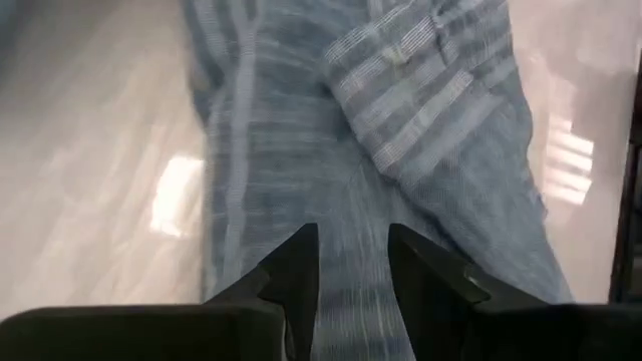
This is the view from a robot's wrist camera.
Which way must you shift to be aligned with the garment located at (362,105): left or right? Right
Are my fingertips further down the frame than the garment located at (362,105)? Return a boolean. True
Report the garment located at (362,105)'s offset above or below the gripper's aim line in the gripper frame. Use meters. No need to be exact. Up 0.03 metres
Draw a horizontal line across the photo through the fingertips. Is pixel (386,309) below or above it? Below
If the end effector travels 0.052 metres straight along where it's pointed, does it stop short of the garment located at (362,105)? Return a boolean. True
